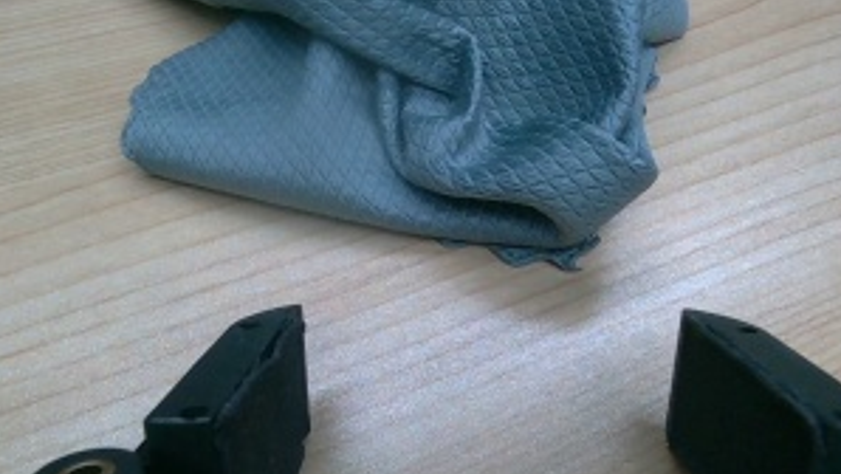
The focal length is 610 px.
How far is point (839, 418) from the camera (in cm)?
6.4
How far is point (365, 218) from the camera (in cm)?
12.3
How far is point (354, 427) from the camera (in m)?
0.11
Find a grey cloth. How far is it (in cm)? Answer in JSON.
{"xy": [404, 105], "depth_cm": 12.9}
